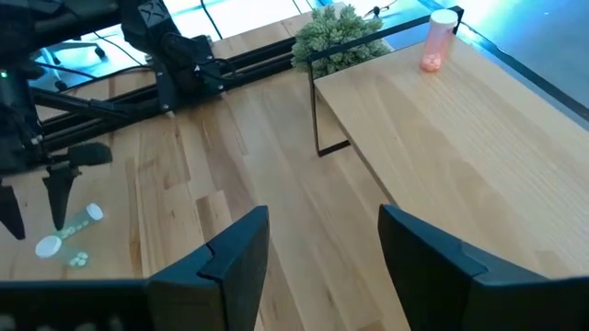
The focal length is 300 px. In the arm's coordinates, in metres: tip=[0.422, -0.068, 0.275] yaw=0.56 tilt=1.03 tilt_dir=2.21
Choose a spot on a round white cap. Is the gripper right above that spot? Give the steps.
Round white cap: at (48, 247)
Spot straight below the gripper: below the picture
Gap right in the picture ≈ -0.348 m
Gap up in the picture ≈ 0.088 m
Picture right, in the arm's axes = (cos(yaw), sin(yaw)) = (cos(0.56), sin(0.56)) = (0.847, 0.531)
Picture up, in the arm's axes = (-sin(yaw), cos(yaw)) = (-0.531, 0.847)
Move = gap right × picture right + gap up × picture up = -0.348 × (0.847, 0.531) + 0.088 × (-0.531, 0.847) = (-0.341, -0.110) m
New position = tip + move = (0.422, -0.068) + (-0.341, -0.110) = (0.081, -0.178) m
Length of the move = √((-0.341)² + (-0.110)²) = 0.358 m
Lined up (within 0.02 m)? 0.358 ≥ 0.02, so no
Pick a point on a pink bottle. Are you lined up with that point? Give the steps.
Pink bottle: at (444, 17)
Spot straight below the gripper: below the picture
Gap right in the picture ≈ 0.129 m
Gap up in the picture ≈ 0.252 m
Picture right, in the arm's axes = (cos(yaw), sin(yaw)) = (cos(0.56), sin(0.56)) = (0.847, 0.531)
Picture up, in the arm's axes = (-sin(yaw), cos(yaw)) = (-0.531, 0.847)
Move = gap right × picture right + gap up × picture up = 0.129 × (0.847, 0.531) + 0.252 × (-0.531, 0.847) = (-0.025, 0.282) m
New position = tip + move = (0.422, -0.068) + (-0.025, 0.282) = (0.397, 0.214) m
Length of the move = √((-0.025)² + 0.282²) = 0.283 m
Lined up (within 0.02 m)? 0.283 ≥ 0.02, so no
